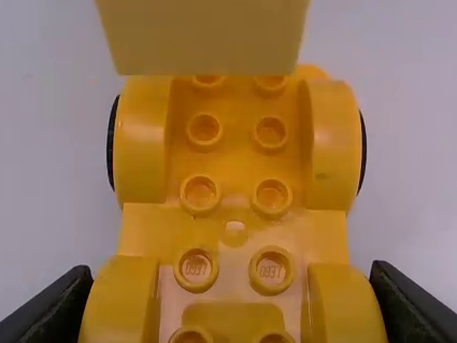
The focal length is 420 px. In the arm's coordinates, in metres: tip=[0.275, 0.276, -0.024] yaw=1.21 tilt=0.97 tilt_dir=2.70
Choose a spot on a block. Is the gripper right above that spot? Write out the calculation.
Block: pixel (200, 27)
Spot straight below the gripper: (232, 288)
Gap right in the image ≈ -0.011 m
Gap up in the image ≈ 0.032 m
Image right, in the arm's axes = (cos(yaw), sin(yaw)) = (cos(1.21), sin(1.21)) = (0.353, 0.936)
Image up, in the arm's axes = (-sin(yaw), cos(yaw)) = (-0.936, 0.353)
Move = gap right × image right + gap up × image up = -0.011 × (0.353, 0.936) + 0.032 × (-0.936, 0.353) = (-0.034, 0.001) m
Target = tip + move = (0.275, 0.276) + (-0.034, 0.001) = (0.241, 0.277) m
Length of the move = √((-0.034)² + 0.001²) = 0.034 m
Lined up (within 0.02 m)? 0.034 ≥ 0.02, so no
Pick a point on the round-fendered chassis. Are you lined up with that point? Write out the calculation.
Round-fendered chassis: pixel (140, 234)
Spot straight below the gripper: (232, 288)
Gap right in the image ≈ -0.021 m
Gap up in the image ≈ 0.010 m
Image right, in the arm's axes = (cos(yaw), sin(yaw)) = (cos(1.21), sin(1.21)) = (0.353, 0.936)
Image up, in the arm's axes = (-sin(yaw), cos(yaw)) = (-0.936, 0.353)
Move = gap right × image right + gap up × image up = -0.021 × (0.353, 0.936) + 0.010 × (-0.936, 0.353) = (-0.017, -0.016) m
Target = tip + move = (0.275, 0.276) + (-0.017, -0.016) = (0.258, 0.260) m
Length of the move = √((-0.017)² + (-0.016)²) = 0.023 m
Lined up (within 0.02 m)? 0.023 ≥ 0.02, so no
